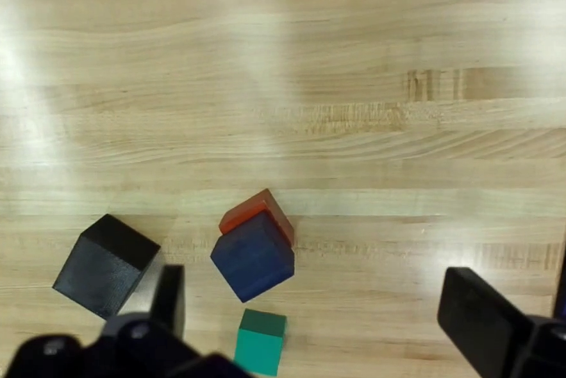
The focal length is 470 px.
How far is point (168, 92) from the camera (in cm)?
44.5
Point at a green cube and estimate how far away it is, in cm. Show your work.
Pixel: (260, 339)
Endpoints: (237, 338), (282, 346)
Apparent size = √((282 − 237)² + (346 − 338)²) = 46 px
Real size ≈ 4.4 cm
Depth = focal length × real size ÷ apparent size = 470 × 4.4 ÷ 46 = 45.0 cm
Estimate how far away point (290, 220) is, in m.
0.47
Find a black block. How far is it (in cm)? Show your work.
Pixel: (112, 255)
Endpoints: (80, 304), (129, 227)
Apparent size = √((129 − 80)² + (304 − 227)²) = 91 px
Real size ≈ 9.0 cm
Depth = focal length × real size ÷ apparent size = 470 × 9.0 ÷ 91 = 46.5 cm
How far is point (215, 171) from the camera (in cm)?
46.2
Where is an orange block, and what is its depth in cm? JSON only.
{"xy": [260, 204], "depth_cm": 41.7}
